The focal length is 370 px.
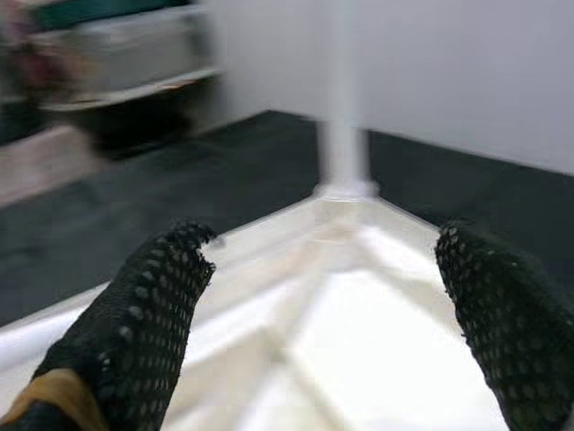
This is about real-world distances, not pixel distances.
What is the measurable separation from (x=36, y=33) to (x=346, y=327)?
107.6 centimetres

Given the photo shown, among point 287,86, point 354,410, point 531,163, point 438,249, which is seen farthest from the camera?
point 287,86

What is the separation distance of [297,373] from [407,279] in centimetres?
12.6

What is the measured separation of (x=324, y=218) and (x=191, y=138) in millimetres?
494

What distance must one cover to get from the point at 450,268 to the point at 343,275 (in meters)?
0.234

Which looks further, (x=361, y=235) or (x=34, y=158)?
(x=34, y=158)

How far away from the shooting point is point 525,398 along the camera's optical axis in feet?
0.220

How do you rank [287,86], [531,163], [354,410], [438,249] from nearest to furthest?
[438,249], [354,410], [531,163], [287,86]

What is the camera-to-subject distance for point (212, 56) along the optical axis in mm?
905

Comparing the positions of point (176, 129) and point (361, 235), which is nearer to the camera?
point (361, 235)

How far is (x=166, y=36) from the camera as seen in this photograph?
33.17 inches

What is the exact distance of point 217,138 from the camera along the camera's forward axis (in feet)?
2.513

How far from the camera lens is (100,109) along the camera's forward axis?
84.4 cm

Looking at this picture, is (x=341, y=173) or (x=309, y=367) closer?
(x=309, y=367)

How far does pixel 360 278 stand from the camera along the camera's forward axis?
0.318m

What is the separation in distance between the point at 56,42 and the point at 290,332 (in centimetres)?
94.3

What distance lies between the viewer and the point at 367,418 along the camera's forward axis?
20.9 centimetres

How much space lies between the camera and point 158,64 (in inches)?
33.40

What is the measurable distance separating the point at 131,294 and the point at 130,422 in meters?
0.021

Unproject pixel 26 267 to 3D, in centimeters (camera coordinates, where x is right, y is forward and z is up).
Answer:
(-30.0, 43.2, -5.9)

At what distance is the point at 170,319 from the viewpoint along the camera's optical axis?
0.074 m

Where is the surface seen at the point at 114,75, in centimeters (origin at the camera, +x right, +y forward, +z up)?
(-38.2, 83.0, 31.2)

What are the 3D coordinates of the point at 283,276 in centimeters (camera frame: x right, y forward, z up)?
(-0.2, 32.9, -5.3)
